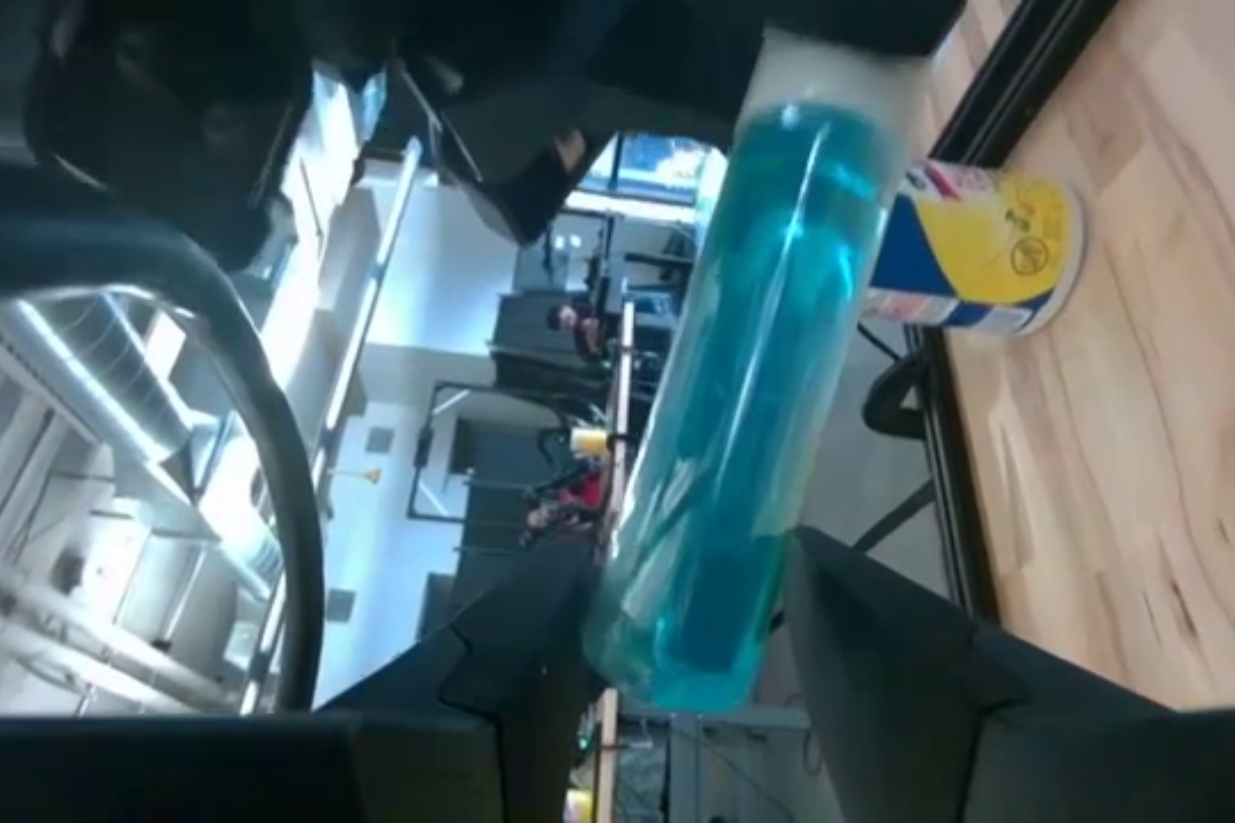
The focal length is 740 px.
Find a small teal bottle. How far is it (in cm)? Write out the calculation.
Position in the image: (819, 149)
Edges: (654, 705), (853, 51)
Size in pixels = √((853 − 654)² + (705 − 51)²) = 684 px
Physical size ≈ 7.7 cm
Depth = focal length × physical size ÷ size in pixels = 740 × 7.7 ÷ 684 = 8.3 cm
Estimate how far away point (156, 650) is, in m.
3.409
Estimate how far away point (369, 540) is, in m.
4.257
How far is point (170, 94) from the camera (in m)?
0.118
